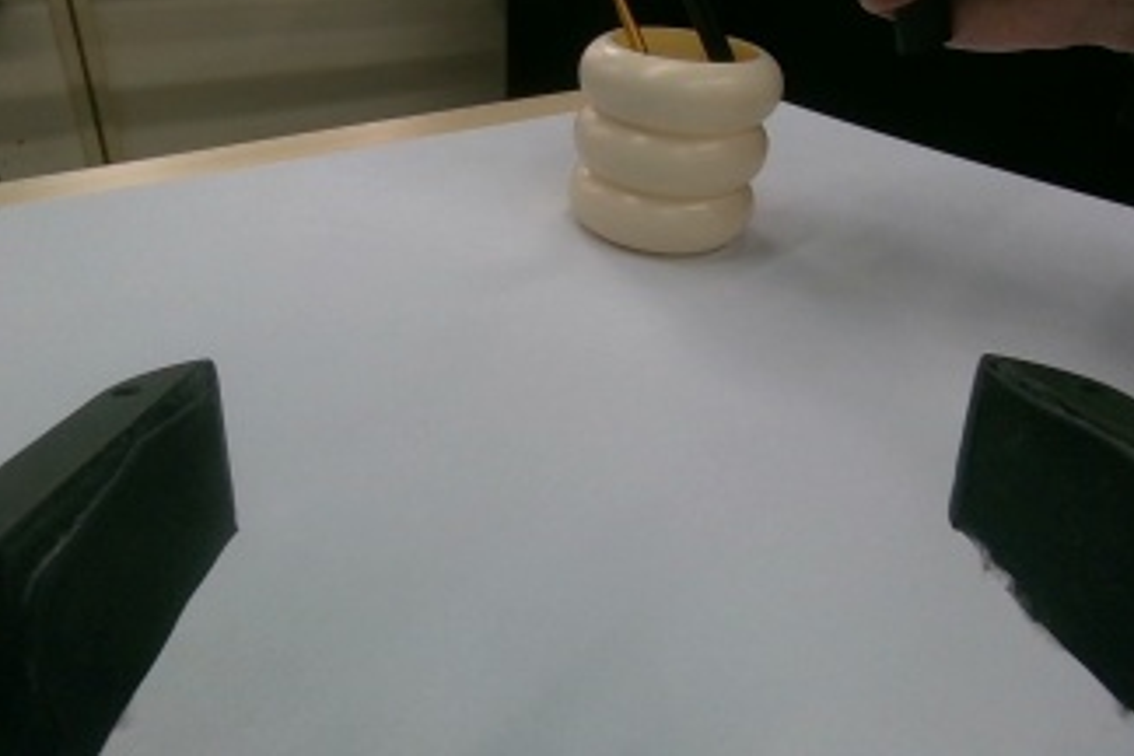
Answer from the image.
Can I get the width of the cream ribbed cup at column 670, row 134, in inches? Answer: Approximately 4 in
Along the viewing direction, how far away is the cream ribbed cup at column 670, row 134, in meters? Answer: Approximately 0.36 m
